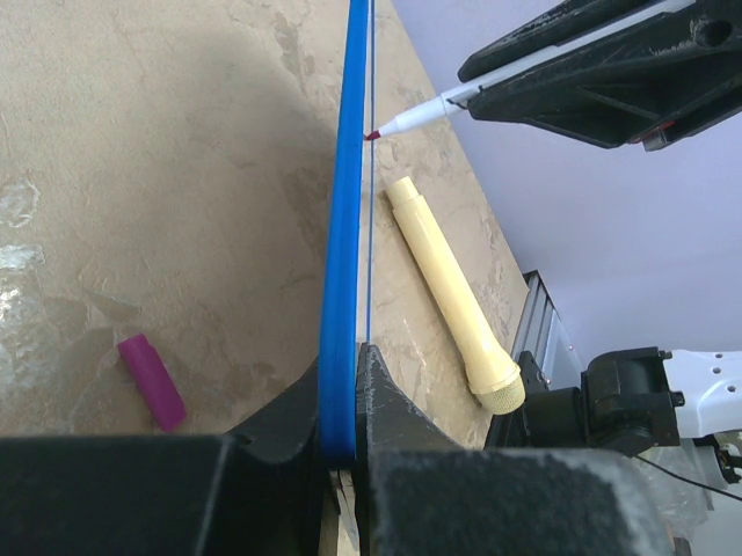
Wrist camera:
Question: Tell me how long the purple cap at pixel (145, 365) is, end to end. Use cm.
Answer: It measures roughly 4.1 centimetres.

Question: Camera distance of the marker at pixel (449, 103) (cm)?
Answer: About 18.0 centimetres.

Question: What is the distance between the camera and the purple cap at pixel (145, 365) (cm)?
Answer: 18.7 centimetres or so.

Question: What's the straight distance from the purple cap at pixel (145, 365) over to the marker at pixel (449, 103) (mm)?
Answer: Close to 164 millimetres.

